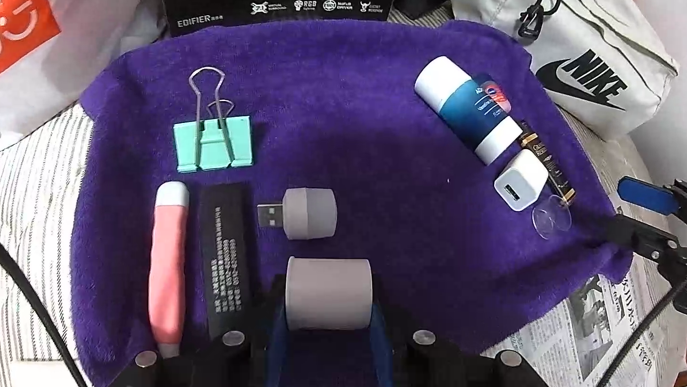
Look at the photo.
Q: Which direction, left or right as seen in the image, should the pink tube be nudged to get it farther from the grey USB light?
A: left
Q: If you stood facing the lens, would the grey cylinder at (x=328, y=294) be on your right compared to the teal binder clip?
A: no
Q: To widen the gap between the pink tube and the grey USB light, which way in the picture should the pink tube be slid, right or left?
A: left
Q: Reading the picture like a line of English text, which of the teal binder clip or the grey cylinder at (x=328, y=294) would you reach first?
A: the teal binder clip
